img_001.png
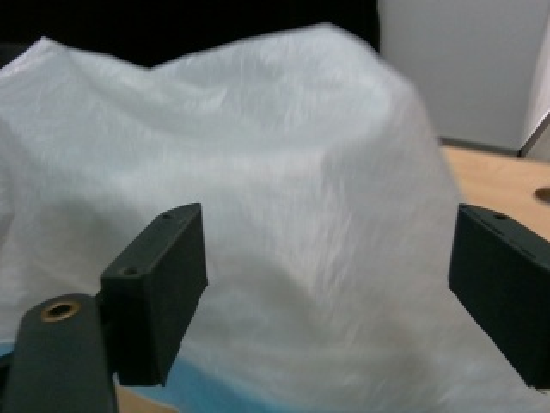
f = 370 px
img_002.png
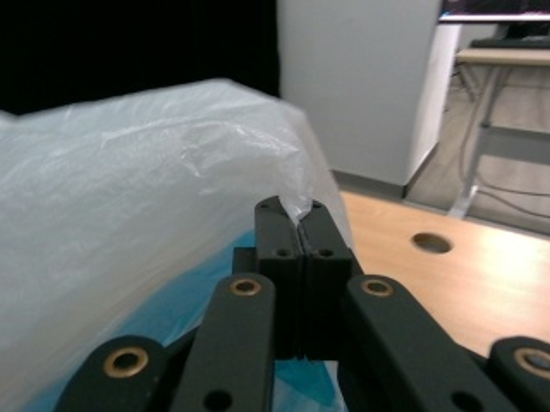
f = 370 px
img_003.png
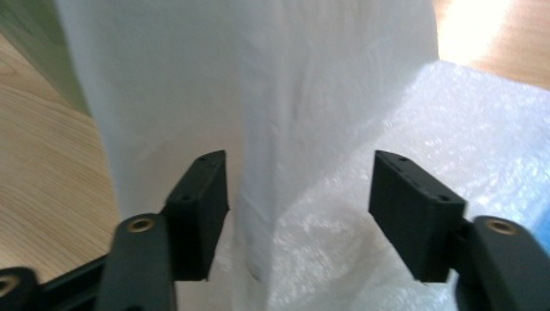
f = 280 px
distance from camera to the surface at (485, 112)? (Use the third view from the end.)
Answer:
It's roughly 5.5 ft from the lens.
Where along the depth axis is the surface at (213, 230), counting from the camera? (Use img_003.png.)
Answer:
Maybe 0.3 ft.
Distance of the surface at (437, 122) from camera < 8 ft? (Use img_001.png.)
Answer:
yes
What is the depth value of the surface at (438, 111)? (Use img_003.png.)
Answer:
The depth is 0.5 ft.
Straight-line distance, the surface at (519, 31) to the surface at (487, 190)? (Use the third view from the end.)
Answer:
Around 4.7 ft, point to point.
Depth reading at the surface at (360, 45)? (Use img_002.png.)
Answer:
Maybe 5.7 ft.
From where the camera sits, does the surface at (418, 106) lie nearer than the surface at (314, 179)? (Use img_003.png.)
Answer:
no
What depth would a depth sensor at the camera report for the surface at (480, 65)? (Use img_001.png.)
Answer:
I'd say 5.3 ft.
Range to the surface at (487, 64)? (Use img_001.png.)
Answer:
Estimated at 5.2 ft.
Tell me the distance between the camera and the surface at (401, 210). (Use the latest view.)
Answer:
Estimated at 0.3 ft.
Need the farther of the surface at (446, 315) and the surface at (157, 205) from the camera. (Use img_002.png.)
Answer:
The surface at (446, 315) sits farther back.
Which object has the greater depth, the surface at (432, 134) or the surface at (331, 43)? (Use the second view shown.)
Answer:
Probably the surface at (432, 134).
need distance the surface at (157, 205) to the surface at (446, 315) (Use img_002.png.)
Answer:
roughly 1.1 ft
